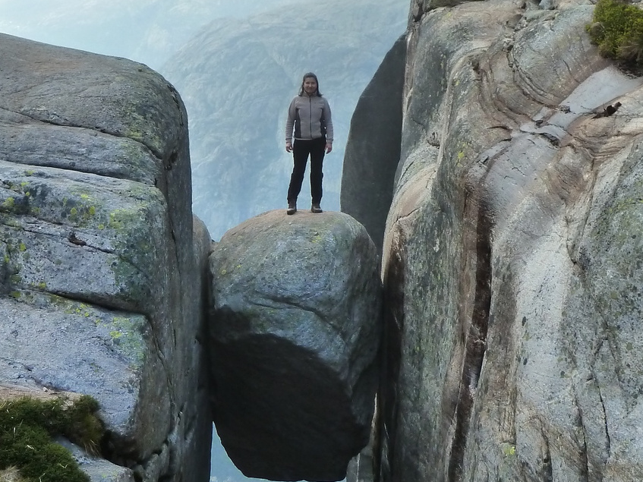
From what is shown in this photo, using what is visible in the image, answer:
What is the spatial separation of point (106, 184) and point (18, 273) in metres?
2.67

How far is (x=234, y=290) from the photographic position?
80.5ft

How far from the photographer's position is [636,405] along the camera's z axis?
14.4 m

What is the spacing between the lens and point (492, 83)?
70.9ft

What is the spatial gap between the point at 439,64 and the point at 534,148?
37.3 feet

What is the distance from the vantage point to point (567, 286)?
16.3m

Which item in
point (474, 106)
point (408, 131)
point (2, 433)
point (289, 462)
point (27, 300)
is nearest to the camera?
point (2, 433)

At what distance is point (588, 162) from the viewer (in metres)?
17.3

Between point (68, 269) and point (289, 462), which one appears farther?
point (289, 462)

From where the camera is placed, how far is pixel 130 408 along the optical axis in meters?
15.5

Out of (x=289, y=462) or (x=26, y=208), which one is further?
(x=289, y=462)

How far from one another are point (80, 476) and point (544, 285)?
895 cm

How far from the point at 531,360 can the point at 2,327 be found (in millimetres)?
9690

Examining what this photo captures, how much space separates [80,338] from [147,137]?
5755 mm

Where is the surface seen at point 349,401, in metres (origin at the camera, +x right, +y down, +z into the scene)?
(0.79, 4.52, 25.47)

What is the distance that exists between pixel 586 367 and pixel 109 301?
342 inches

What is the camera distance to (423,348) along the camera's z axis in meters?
22.6

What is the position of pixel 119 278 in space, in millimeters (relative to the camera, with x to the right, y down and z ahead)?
(-3844, 714, 16794)

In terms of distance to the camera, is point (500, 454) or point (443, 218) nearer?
point (500, 454)

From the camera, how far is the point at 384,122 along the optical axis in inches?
1920

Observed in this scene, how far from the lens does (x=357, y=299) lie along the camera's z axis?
24827mm

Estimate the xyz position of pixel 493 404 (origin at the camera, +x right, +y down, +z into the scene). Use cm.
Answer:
(343, 326, 1807)

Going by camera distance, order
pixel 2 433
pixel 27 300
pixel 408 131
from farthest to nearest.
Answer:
pixel 408 131 → pixel 27 300 → pixel 2 433
